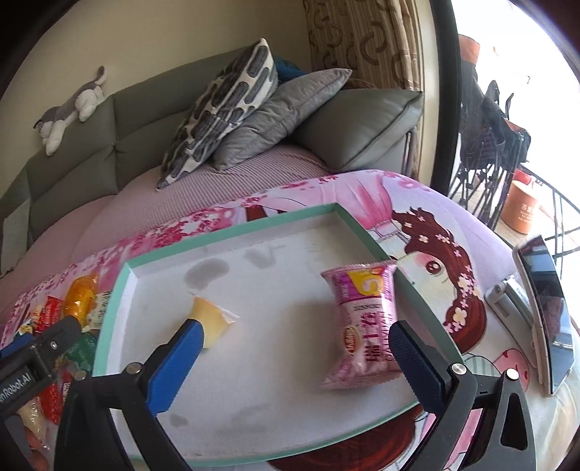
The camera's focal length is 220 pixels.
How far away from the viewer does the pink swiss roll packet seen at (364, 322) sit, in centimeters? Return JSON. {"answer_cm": 14}
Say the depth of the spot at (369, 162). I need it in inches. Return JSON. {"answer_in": 17}
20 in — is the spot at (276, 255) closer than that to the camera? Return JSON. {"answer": true}
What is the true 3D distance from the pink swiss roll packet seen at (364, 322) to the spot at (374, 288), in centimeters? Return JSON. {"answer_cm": 3}
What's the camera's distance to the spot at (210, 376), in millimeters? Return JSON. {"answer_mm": 153}
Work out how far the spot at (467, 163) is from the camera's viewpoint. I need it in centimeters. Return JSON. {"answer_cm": 80}
